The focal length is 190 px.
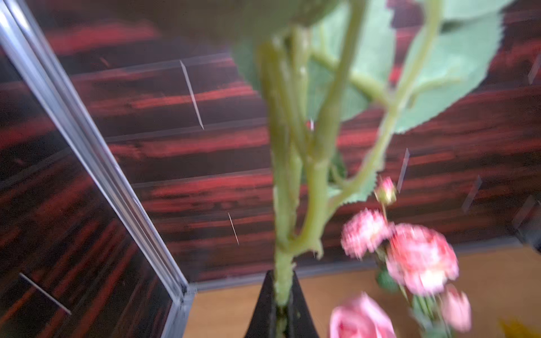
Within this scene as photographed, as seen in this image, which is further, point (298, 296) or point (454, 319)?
point (454, 319)

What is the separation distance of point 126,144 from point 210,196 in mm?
195

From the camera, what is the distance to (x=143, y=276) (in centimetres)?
50.5

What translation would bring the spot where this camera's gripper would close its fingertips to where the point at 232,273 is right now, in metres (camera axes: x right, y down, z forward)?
(-0.140, 0.259, 0.513)

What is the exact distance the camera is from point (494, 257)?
587 millimetres

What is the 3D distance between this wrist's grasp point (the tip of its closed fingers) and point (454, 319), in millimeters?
308

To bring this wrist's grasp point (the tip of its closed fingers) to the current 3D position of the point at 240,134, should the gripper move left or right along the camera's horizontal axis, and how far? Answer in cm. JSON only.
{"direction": "left", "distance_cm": 7.3}

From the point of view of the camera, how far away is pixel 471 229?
0.604 metres

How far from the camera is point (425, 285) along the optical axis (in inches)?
9.19

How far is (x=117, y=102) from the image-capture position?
0.340m

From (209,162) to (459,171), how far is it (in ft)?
2.036

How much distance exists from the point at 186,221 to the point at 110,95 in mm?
302

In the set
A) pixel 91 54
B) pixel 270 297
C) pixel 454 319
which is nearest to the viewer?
pixel 270 297

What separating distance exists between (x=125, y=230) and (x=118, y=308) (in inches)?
6.35

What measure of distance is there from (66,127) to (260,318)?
0.499 metres

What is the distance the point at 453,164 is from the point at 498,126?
110 mm

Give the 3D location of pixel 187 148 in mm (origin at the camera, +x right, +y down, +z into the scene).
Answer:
(-185, -43, 394)

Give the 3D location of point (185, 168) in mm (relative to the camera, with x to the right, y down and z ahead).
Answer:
(-201, -5, 417)

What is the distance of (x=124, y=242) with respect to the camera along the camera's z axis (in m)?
0.463

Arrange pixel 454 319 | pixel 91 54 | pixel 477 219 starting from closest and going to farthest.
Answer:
pixel 454 319 < pixel 91 54 < pixel 477 219

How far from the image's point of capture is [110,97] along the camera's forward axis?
33.5 centimetres

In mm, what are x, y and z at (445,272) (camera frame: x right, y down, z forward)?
(204, 115, 227)

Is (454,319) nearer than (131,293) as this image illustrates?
Yes

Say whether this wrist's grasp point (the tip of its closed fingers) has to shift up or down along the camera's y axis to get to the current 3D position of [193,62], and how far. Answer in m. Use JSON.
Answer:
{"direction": "up", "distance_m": 0.222}

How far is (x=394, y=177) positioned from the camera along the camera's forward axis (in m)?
0.478

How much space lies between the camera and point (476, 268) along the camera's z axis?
1.867ft

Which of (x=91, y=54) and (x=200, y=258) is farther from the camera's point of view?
(x=200, y=258)
